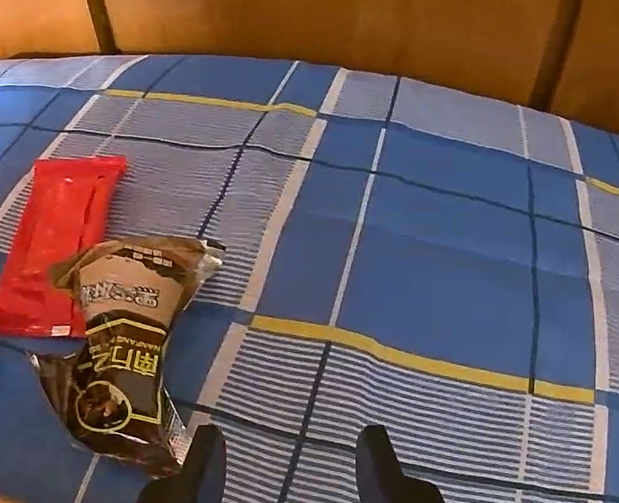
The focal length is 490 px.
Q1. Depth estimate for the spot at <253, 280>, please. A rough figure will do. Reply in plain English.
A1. The camera is 23 cm from the spot at <253, 280>.

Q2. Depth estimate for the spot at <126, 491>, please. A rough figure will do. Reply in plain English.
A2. The camera is 17 cm from the spot at <126, 491>.

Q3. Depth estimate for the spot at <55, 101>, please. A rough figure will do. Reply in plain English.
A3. The camera is 33 cm from the spot at <55, 101>.

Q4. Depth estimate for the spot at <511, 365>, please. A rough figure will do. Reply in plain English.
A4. The camera is 20 cm from the spot at <511, 365>.

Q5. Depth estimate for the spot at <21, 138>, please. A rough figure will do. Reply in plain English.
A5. The camera is 30 cm from the spot at <21, 138>.

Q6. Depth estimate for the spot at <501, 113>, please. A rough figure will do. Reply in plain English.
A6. The camera is 33 cm from the spot at <501, 113>.

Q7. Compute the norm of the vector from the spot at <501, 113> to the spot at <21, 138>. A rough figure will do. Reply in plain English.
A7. My estimate is 35 cm.

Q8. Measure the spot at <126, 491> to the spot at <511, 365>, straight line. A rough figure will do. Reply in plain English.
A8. approx 17 cm

